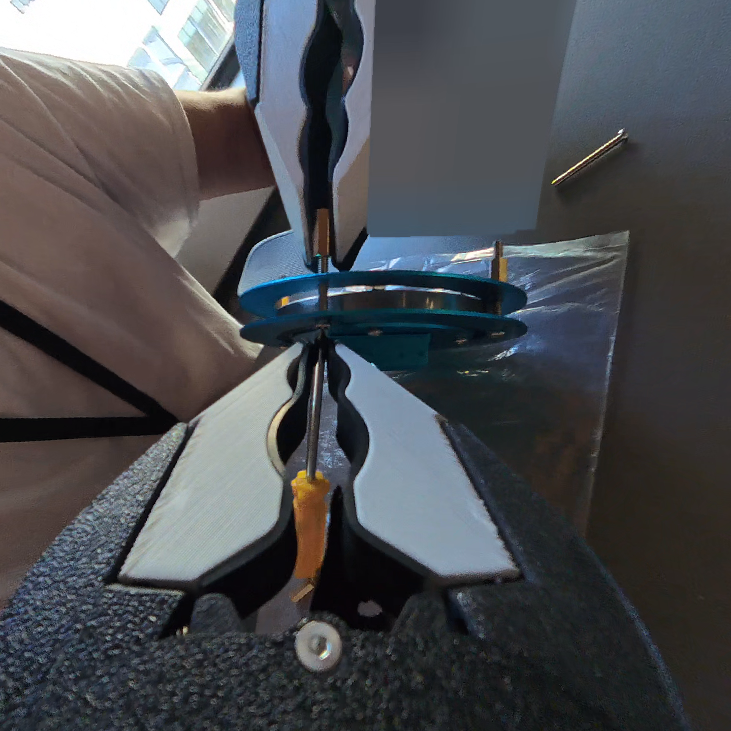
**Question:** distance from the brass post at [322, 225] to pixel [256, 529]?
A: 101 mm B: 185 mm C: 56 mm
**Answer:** A

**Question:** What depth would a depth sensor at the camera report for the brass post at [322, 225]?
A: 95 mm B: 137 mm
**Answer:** B

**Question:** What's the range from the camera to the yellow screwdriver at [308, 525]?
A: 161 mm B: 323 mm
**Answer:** A

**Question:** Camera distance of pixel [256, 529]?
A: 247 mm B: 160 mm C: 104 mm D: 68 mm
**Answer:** D

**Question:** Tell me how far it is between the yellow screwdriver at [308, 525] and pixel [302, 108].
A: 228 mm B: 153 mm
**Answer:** B

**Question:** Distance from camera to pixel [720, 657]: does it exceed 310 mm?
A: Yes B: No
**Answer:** B

